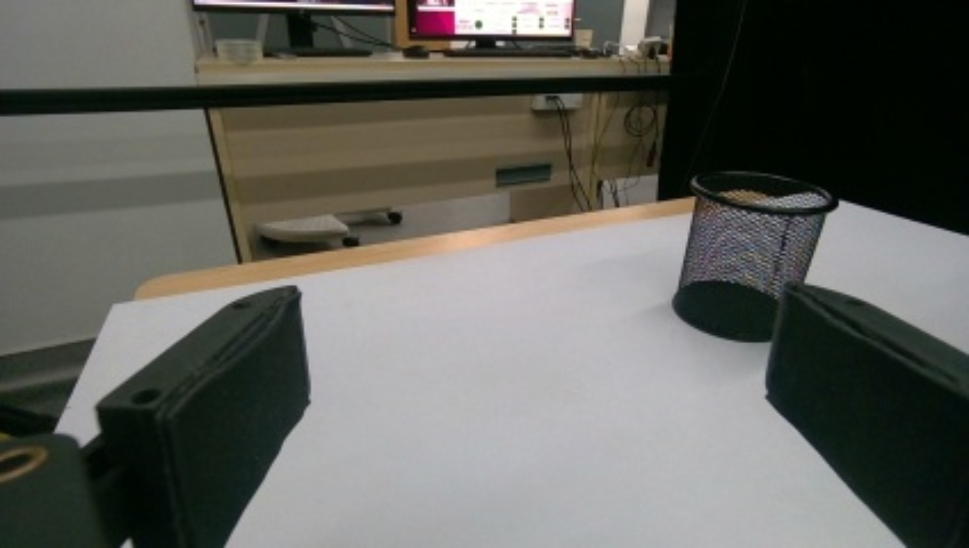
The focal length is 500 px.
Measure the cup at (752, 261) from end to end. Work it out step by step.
Physical size ≈ 12.3 cm
Endpoints: (740, 338), (766, 174)
Size in the image = √((766 - 740)² + (338 - 174)²) = 166 px
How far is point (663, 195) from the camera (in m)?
1.602
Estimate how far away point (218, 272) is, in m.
0.474
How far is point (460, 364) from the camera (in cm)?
31.5
